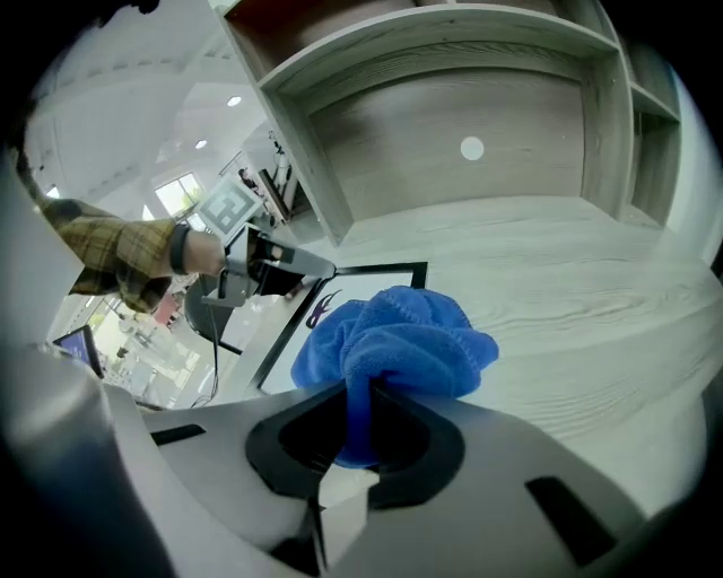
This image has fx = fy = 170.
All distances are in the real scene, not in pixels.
What is the direct line distance between the point at <481, 161> and the point at <424, 155>? 12.4 centimeters.
For my depth test, please say which of the point at <420, 156> and the point at <486, 318> is the farther object. The point at <420, 156>.
Estimate the camera's range to the point at <481, 161>. 25.9 centimeters.
What's the camera depth reading for the point at <235, 287>? 18.7 centimeters.
Tell me how far into the scene the point at <270, 190> sits, measured from the camera. 297.3 centimeters.
What is the true 3D distance from the point at <235, 287> to the point at <270, 190>? 391.2 centimeters.
Depth of the point at <424, 155> from the viewer? 28.4 centimeters.
